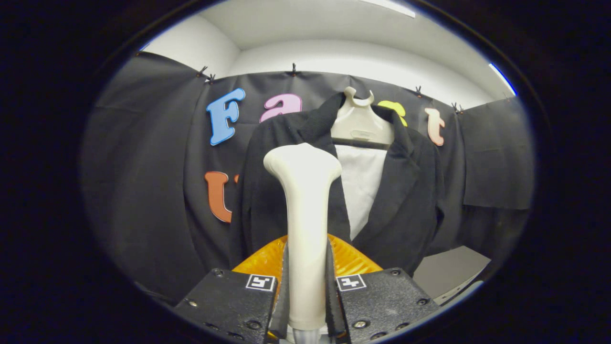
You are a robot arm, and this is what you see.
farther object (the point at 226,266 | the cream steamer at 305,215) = point at 226,266
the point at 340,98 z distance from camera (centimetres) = 24.2
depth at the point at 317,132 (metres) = 0.216
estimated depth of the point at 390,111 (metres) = 0.252
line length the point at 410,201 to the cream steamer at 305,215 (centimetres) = 20.0
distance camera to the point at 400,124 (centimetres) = 23.1
